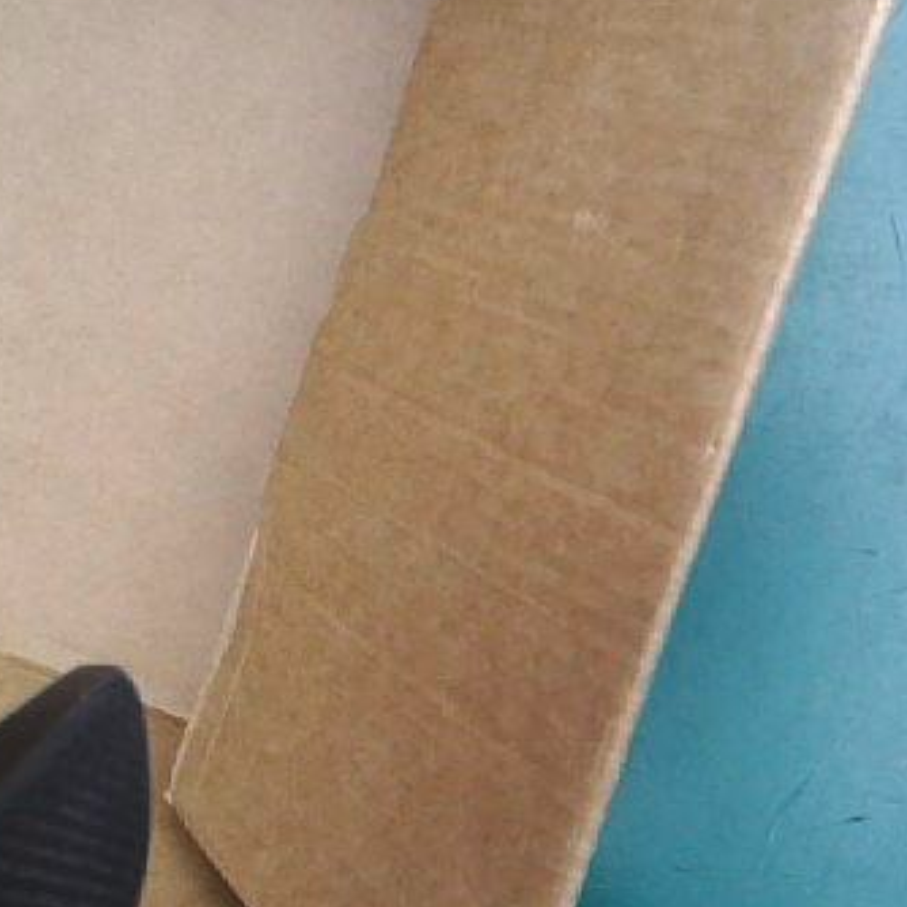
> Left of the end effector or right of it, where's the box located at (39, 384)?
Pretty sure it's left.
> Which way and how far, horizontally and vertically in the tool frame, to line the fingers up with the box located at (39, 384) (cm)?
It's 10.9 centimeters to the left and 2.6 centimeters down in the gripper's frame.
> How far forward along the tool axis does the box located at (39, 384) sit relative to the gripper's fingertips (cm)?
About 17.9 centimeters, forward only.
